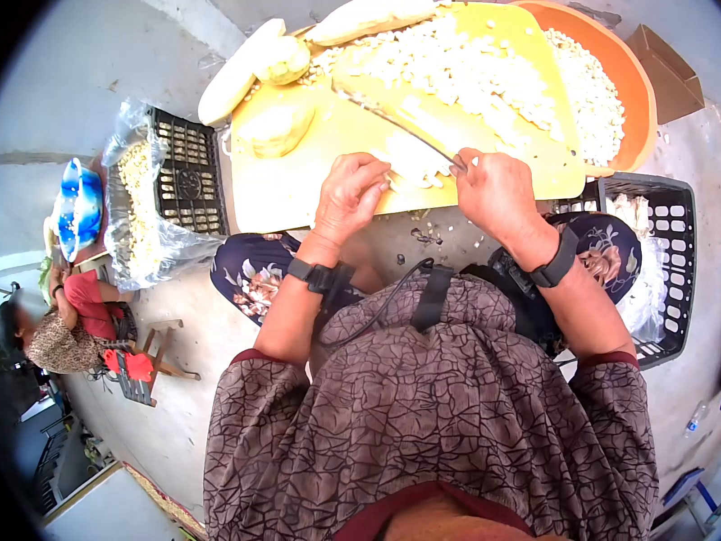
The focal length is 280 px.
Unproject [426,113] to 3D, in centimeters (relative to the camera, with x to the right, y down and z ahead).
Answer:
(9.3, -23.5, 35.8)

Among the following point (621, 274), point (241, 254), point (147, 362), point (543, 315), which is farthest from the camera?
point (147, 362)

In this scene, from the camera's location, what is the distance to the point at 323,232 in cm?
35.8

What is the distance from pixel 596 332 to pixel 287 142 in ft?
1.60

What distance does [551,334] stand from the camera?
29.9 cm

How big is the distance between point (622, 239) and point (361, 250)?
23.00 inches

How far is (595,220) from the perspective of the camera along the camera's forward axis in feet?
0.82

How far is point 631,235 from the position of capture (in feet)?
0.70

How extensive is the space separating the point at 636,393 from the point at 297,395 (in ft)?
1.13

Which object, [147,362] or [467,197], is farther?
[147,362]

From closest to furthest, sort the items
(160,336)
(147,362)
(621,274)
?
(621,274) < (147,362) < (160,336)

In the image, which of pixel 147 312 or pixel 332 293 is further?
pixel 147 312

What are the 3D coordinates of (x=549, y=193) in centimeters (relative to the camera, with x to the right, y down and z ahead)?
(28.7, -12.2, 34.2)

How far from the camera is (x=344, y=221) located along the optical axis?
1.144ft

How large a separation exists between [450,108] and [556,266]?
0.28 m

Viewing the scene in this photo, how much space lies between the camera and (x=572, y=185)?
1.081 ft

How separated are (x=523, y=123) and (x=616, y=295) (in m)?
0.29

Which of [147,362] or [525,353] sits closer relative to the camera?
[525,353]

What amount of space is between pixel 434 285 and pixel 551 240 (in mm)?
188

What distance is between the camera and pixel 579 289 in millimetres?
208

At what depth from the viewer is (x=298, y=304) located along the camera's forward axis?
1.099ft

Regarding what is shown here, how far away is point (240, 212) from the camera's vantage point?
1.541 ft

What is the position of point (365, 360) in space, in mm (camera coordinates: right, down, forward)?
(4, 89, 264)
